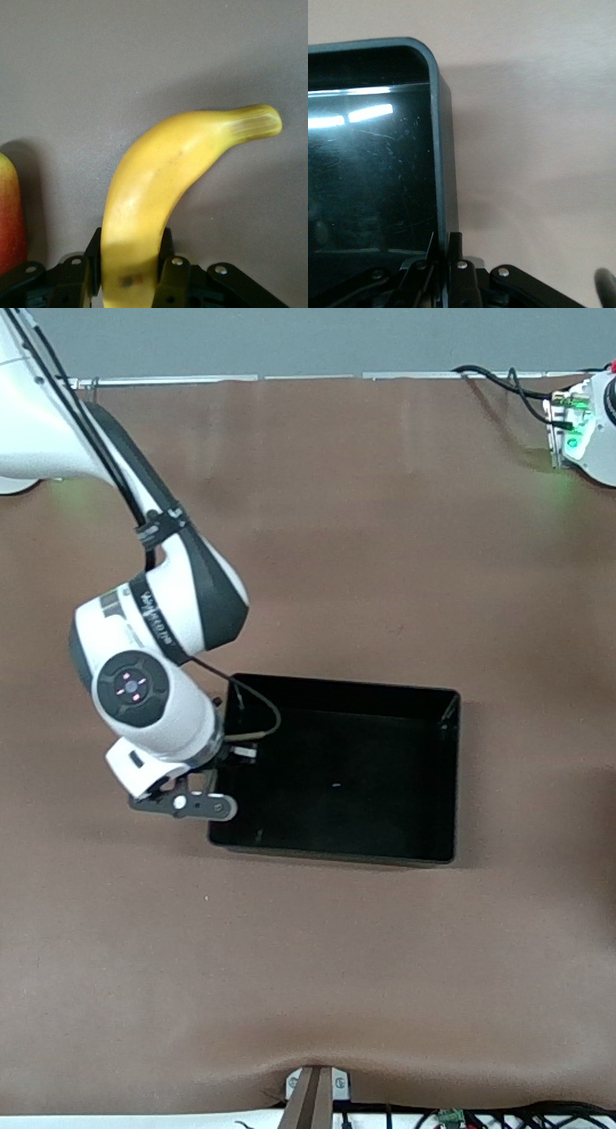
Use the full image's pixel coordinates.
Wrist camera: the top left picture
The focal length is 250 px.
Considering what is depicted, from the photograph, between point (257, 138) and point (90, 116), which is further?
point (90, 116)

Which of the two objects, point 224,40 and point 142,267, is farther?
point 224,40

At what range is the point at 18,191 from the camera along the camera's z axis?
0.155m

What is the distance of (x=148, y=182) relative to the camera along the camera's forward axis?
11.9 cm

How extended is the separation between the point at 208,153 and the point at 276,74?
0.061 metres

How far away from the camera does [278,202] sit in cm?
14.2

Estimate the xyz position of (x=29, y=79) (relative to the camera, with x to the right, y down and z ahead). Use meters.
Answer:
(-0.085, -0.050, 0.167)

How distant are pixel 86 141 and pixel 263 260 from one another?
130 mm

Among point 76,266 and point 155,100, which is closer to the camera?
point 76,266

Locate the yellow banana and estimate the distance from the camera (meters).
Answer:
(153, 173), 0.119 meters

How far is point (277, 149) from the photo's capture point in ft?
0.459

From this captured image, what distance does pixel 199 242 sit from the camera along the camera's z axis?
0.499ft

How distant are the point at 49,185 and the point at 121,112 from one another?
7.2cm

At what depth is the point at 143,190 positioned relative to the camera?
119mm

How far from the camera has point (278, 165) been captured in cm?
14.1

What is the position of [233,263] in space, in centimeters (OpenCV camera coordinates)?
(4.8, 6.6, 14.9)

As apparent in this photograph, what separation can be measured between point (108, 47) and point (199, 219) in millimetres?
121

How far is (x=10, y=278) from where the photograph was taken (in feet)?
0.332
